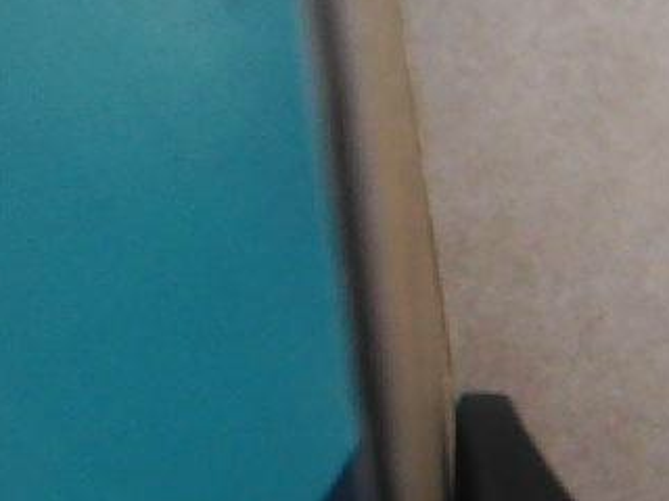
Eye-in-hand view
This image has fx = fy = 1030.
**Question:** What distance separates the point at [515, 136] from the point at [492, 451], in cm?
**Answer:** Roughly 14.1 cm

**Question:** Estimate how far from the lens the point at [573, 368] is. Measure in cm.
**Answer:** Roughly 23.9 cm

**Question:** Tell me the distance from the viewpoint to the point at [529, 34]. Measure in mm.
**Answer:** Roughly 224 mm

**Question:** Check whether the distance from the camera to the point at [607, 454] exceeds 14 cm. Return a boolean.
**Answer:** True

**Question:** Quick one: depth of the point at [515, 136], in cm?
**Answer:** Roughly 23.1 cm

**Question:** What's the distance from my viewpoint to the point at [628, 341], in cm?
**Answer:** Roughly 23.1 cm

